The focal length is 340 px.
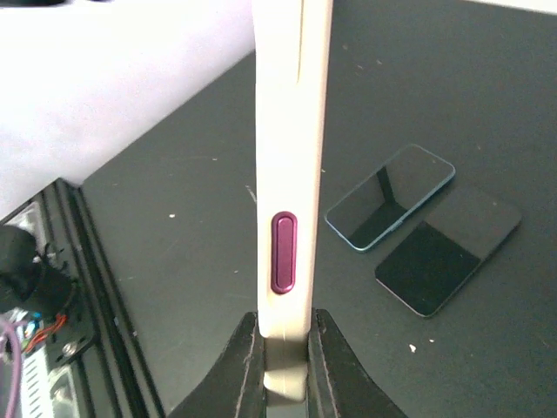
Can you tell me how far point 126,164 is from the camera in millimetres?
637

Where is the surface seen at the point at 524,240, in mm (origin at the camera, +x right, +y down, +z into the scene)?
(237, 29, 321)

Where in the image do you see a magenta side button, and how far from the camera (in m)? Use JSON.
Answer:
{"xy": [284, 252], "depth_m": 0.070}

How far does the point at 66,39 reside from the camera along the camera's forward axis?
57.7cm

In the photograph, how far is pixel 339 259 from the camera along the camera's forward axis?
37.8cm

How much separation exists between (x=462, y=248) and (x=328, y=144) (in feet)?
0.736

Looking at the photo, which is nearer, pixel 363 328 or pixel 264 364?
pixel 264 364

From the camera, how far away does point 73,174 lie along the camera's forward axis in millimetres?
713

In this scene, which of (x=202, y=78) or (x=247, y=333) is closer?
(x=247, y=333)

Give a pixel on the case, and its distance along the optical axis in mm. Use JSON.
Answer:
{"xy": [289, 131], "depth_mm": 61}

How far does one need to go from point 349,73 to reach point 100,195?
0.481 m

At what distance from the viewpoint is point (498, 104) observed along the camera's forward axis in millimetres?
417

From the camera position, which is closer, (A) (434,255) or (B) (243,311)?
(A) (434,255)

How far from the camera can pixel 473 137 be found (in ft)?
1.322

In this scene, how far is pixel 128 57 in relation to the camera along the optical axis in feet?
2.114

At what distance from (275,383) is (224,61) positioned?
77.8 cm

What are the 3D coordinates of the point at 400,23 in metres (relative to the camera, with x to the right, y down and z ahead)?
(0.215, -0.318, 0.577)

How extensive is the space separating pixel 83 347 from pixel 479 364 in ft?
1.427

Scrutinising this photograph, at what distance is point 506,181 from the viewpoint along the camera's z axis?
35.8cm
